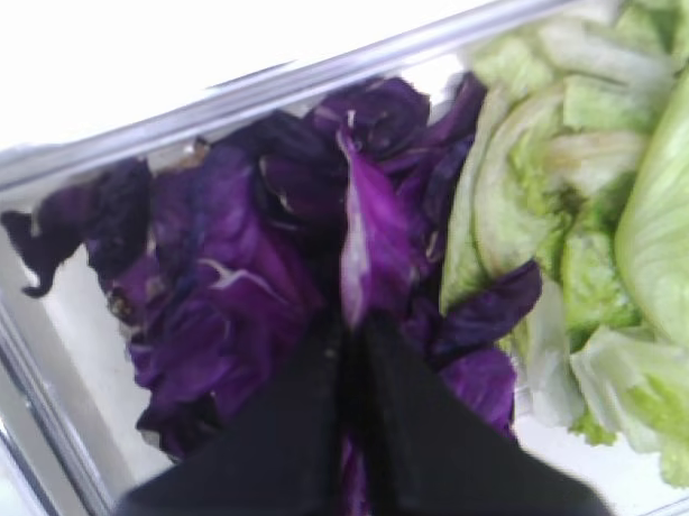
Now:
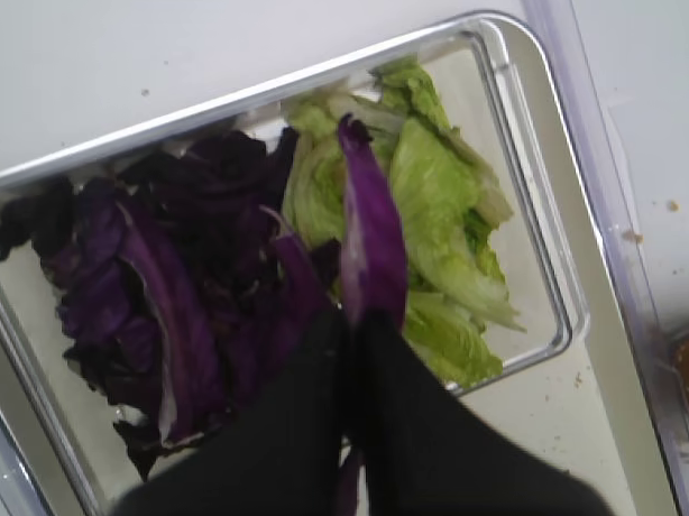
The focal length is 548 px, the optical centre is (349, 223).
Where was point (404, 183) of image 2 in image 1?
[669, 183]
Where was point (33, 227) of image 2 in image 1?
[90, 232]
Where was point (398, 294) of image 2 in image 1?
moved
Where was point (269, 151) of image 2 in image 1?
[438, 114]
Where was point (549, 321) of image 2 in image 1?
out of view
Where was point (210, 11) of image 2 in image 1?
out of view
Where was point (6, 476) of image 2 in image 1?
out of view
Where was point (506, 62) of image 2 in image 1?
out of view
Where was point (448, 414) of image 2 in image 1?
on the gripper
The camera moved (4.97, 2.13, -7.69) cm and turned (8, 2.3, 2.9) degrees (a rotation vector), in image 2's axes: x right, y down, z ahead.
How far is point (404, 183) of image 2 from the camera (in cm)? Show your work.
Same point in image 1: (669, 183)
Lens distortion: small
With the camera's turn undone = (669, 183) rotated by (-8, -2.3, -2.9) degrees = (639, 244)
Shift in x = 639 - 404 = 235 px
Pixels from centre = 639 - 349 = 290 px
Depth = (focal length * move right - pixels from centre * move ahead) / shift = (548 * 4.97 - 290 * (-7.69)) / 235 = (2723.56 - (-2230.1)) / 235 = 4953.66 / 235 = 21.1 cm
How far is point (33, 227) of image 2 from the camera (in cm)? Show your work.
Same point in image 1: (90, 232)
Lens distortion: small
With the camera's turn undone = (90, 232) rotated by (-8, -2.3, -2.9) degrees = (61, 324)
Shift in y = 324 - 227 = 97 px
Pixels from centre = 324 - 223 = 101 px
Depth = (focal length * move down - pixels from centre * move ahead) / shift = (548 * 2.13 - 101 * (-7.69)) / 97 = (1167.24 - (-776.69)) / 97 = 1943.93 / 97 = 20.0 cm
